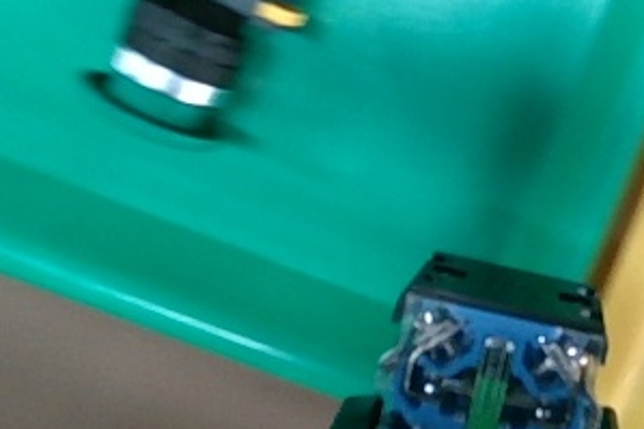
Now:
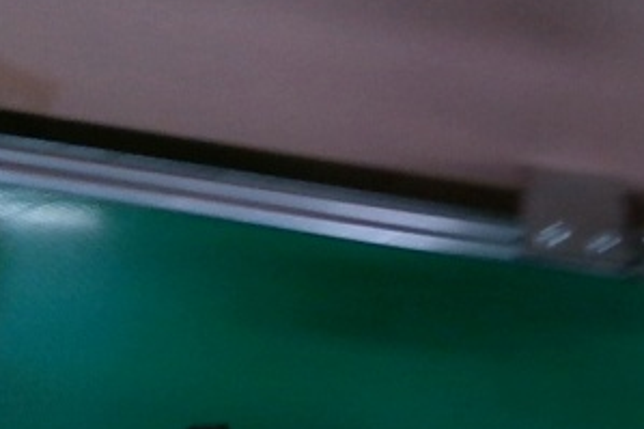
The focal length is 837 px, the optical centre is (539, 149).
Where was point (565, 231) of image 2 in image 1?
out of view
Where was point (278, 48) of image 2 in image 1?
out of view
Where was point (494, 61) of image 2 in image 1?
out of view
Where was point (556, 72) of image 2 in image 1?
out of view
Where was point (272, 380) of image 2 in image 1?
out of view
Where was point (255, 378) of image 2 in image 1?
out of view
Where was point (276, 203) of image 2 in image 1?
out of view
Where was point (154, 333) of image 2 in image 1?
out of view
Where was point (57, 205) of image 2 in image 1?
out of view
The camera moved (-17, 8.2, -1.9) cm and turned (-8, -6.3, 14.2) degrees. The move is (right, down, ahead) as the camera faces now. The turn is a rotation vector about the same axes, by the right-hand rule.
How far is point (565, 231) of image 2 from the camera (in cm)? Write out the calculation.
Same point in image 1: out of view, so can't triangulate
Estimated depth ≈ 25.0 cm
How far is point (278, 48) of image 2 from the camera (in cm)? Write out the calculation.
Same point in image 1: out of view, so can't triangulate
Estimated depth ≈ 29.2 cm
